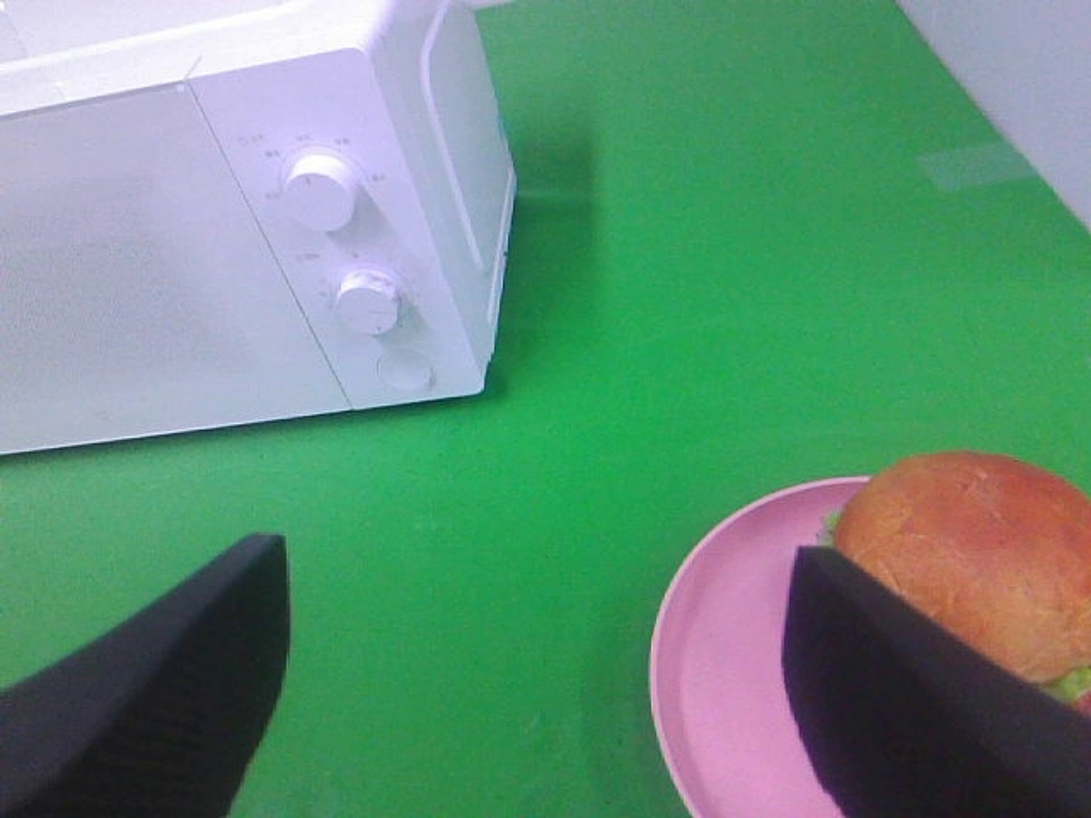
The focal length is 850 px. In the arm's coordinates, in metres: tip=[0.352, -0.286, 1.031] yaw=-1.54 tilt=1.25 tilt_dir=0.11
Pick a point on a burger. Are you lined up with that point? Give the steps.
Burger: at (970, 553)
Going straight down, the gripper lands: below the image
Gap right in the image ≈ 0.123 m
Gap up in the image ≈ 0.120 m
Image right, in the arm's axes = (cos(yaw), sin(yaw)) = (cos(-1.54), sin(-1.54)) = (0.031, -1.000)
Image up, in the arm's axes = (-sin(yaw), cos(yaw)) = (1.000, 0.031)
Move = gap right · image right + gap up · image up = 0.123 · (0.031, -1.000) + 0.120 · (1.000, 0.031) = (0.124, -0.119) m
New position = tip + move = (0.352, -0.286) + (0.124, -0.119) = (0.476, -0.405) m
Distance to move = √(0.124² + (-0.119)²) = 0.172 m
Lined up (within 0.02 m)? 0.172 ≥ 0.02, so no
